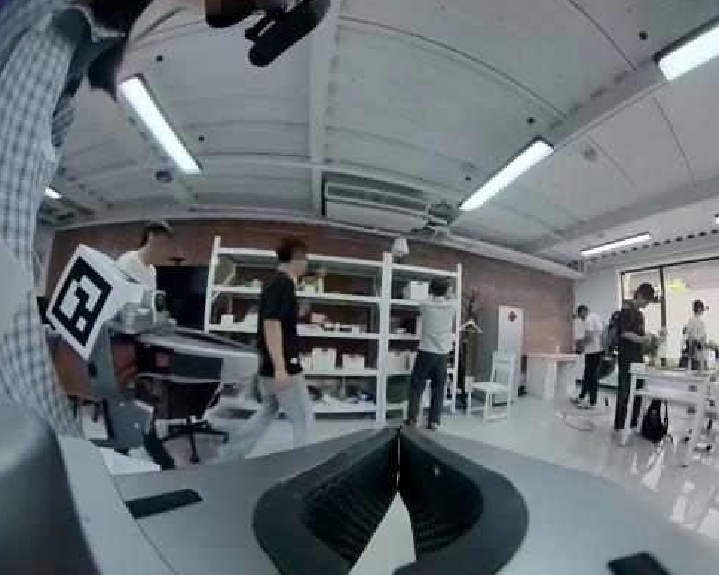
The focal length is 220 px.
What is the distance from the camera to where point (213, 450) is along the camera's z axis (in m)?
1.44

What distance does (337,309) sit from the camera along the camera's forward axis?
10.090 feet

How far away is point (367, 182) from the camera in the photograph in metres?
2.70

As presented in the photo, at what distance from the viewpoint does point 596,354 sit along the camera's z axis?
2.12 m

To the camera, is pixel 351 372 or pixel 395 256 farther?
pixel 395 256

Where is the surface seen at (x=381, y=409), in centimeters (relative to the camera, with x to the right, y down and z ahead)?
(21.1, 137.0, 229.7)

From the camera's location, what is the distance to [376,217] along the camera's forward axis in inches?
117.09

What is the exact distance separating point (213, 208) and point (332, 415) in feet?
10.79

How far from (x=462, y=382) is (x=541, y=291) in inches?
108.08

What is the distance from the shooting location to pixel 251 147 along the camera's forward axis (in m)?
2.26

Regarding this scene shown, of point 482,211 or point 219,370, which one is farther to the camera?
point 482,211

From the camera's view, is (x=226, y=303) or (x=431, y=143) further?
(x=226, y=303)

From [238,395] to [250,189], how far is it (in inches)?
102.96

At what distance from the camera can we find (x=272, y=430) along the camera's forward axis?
78.85 inches

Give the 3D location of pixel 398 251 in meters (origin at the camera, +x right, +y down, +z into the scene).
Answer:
(0.475, -0.446, 2.749)

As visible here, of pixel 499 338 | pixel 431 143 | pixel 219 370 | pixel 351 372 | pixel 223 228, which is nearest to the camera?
pixel 219 370

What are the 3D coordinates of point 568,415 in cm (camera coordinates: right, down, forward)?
(269.0, 161.1, 185.1)

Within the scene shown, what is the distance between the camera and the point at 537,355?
3.09 meters

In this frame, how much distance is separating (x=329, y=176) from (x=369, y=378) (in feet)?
8.59

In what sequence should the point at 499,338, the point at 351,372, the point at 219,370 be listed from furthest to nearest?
the point at 499,338 → the point at 351,372 → the point at 219,370

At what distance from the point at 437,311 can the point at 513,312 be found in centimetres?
172.9

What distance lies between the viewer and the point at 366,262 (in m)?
2.63

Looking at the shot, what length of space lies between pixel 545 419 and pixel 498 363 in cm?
98.9
